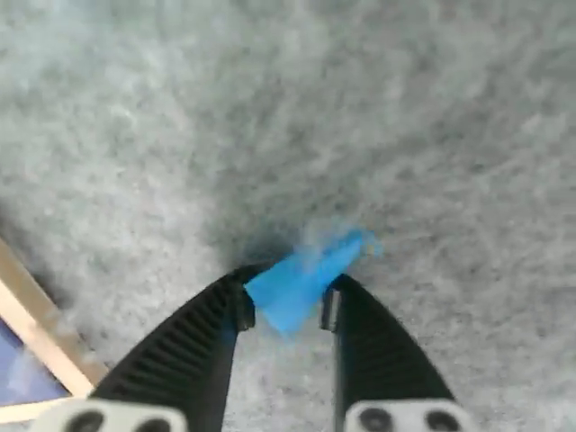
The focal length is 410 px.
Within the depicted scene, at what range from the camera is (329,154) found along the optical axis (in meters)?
0.096

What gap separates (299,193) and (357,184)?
0.048 ft

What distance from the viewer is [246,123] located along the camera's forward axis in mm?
93

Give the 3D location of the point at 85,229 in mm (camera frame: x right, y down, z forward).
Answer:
(-54, 5, 113)

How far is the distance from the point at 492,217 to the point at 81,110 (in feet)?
0.335

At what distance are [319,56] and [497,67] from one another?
0.036 meters

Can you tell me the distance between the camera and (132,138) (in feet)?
0.316

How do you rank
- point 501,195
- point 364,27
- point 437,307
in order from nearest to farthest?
point 364,27, point 501,195, point 437,307

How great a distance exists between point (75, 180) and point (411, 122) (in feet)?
0.272

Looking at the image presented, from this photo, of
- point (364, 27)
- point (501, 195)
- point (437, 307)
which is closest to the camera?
point (364, 27)

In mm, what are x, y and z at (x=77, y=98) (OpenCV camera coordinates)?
(-46, -25, 91)

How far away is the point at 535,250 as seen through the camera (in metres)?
0.110

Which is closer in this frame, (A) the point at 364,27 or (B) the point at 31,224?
(A) the point at 364,27

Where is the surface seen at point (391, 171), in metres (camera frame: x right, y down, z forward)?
(0.026, -0.010, 0.098)

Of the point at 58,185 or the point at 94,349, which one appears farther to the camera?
the point at 94,349

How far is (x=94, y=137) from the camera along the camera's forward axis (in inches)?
3.80

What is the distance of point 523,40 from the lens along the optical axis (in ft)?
0.262

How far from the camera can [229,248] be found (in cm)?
11.5

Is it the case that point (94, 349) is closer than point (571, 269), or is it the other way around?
point (571, 269)

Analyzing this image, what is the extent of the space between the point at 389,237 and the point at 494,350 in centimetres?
6.1

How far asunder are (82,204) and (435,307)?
105 mm

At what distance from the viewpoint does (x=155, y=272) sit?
121 millimetres

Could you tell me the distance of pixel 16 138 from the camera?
0.321ft
